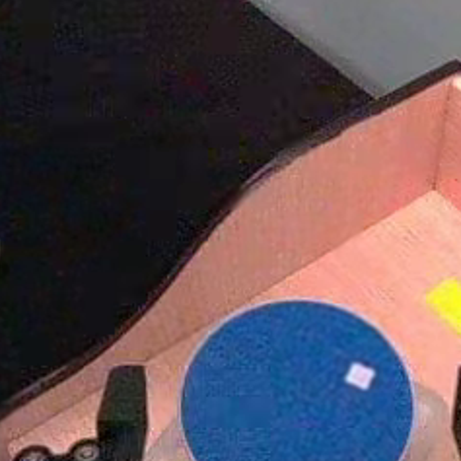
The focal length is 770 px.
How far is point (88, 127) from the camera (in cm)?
45.3
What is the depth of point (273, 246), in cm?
24.8
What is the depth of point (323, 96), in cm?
46.6
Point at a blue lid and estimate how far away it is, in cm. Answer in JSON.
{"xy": [298, 395], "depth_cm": 17.1}
